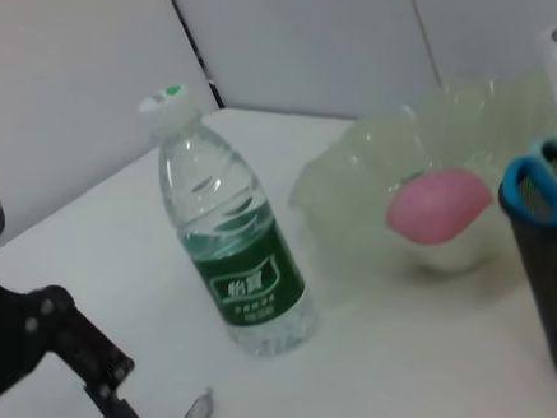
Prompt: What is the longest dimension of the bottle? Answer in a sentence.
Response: Judging from the image, the bottle is about 18.0 centimeters long.

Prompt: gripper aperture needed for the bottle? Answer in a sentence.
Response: The real-world width of the bottle is close to 5.8 centimeters.

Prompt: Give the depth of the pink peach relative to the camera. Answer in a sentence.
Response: The photo places the pink peach at a depth of 46.3 centimeters.

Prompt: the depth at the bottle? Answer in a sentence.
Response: The depth of the bottle is 45.3 centimeters.

